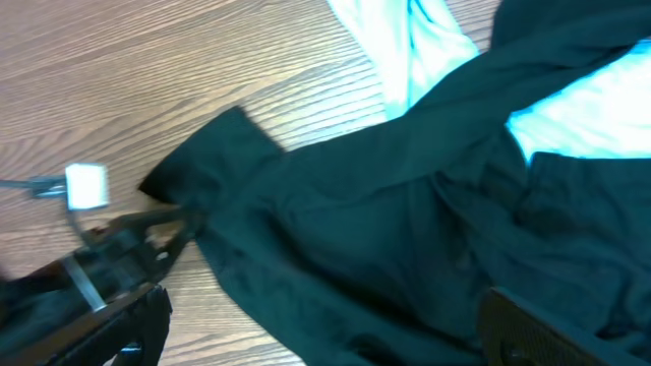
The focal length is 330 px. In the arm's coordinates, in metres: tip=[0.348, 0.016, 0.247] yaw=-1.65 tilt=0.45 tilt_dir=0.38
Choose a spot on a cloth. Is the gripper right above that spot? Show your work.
Cloth: at (405, 31)
Going straight down, the gripper lands at: (373, 209)
Offset right in the picture: about 0.030 m
Offset up in the picture: about 0.182 m
Picture right, in the arm's axes = (cos(yaw), sin(yaw)) = (cos(-1.65), sin(-1.65)) = (-0.079, -0.997)
Picture up, in the arm's axes = (-sin(yaw), cos(yaw)) = (0.997, -0.079)
Move = offset right * picture right + offset up * picture up = 0.030 * (-0.079, -0.997) + 0.182 * (0.997, -0.079) = (0.179, -0.044) m
Target = tip + move = (0.348, 0.016) + (0.179, -0.044) = (0.527, -0.028) m
Length of the move = sqrt(0.179^2 + (-0.044)^2) = 0.184 m
Lined up (within 0.02 m)? 0.184 >= 0.02, so no
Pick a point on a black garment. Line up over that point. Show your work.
Black garment: at (371, 224)
Going straight down, the gripper lands at: (373, 209)
Offset right in the picture: about -0.002 m
Offset up in the picture: about -0.015 m
Picture right, in the arm's axes = (cos(yaw), sin(yaw)) = (cos(-1.65), sin(-1.65)) = (-0.079, -0.997)
Picture up, in the arm's axes = (-sin(yaw), cos(yaw)) = (0.997, -0.079)
Move = offset right * picture right + offset up * picture up = -0.002 * (-0.079, -0.997) + (-0.015) * (0.997, -0.079) = (-0.015, 0.003) m
Target = tip + move = (0.348, 0.016) + (-0.015, 0.003) = (0.333, 0.019) m
Length of the move = sqrt((-0.015)^2 + 0.003^2) = 0.015 m
Lined up before the move (within 0.02 m)? 0.015 < 0.02, so yes
